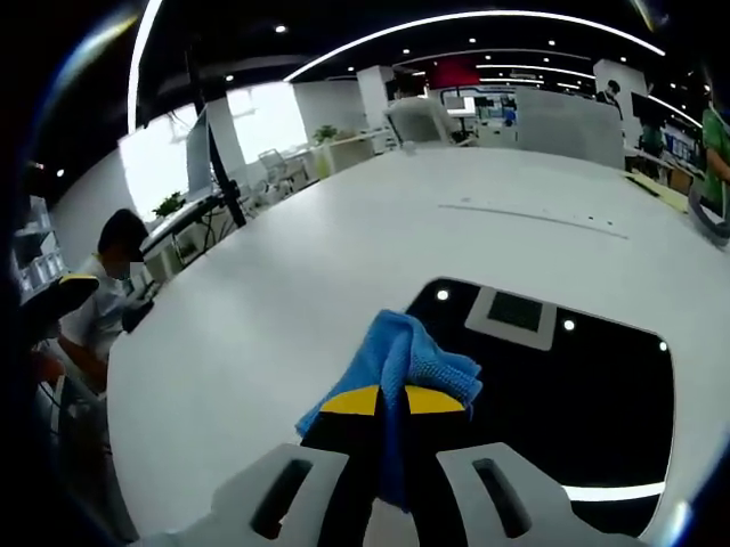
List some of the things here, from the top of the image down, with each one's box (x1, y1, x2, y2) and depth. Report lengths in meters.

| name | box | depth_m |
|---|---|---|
| computer monitor | [386, 79, 399, 101] | 2.857 |
| computer monitor | [444, 96, 465, 109] | 2.082 |
| computer monitor | [474, 97, 494, 107] | 4.500 |
| computer monitor | [186, 108, 212, 202] | 0.444 |
| green potted plant | [314, 124, 338, 145] | 3.438 |
| white office chair | [259, 149, 307, 188] | 3.273 |

